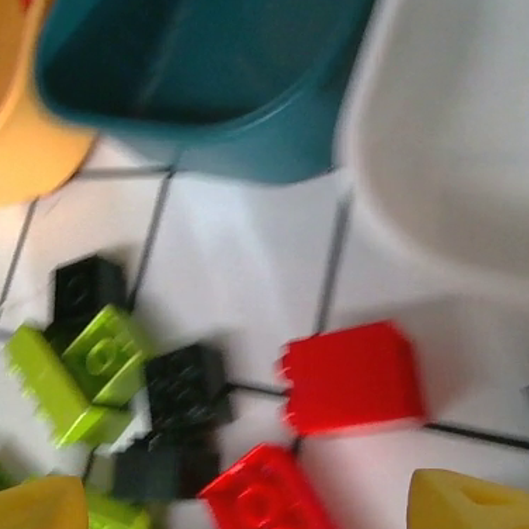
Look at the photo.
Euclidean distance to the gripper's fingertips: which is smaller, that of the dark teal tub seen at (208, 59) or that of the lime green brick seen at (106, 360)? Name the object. The lime green brick
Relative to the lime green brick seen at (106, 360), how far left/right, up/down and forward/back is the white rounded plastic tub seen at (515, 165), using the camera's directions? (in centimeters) Right by 15.7 centimeters / up by 7.6 centimeters / back by 4.6 centimeters
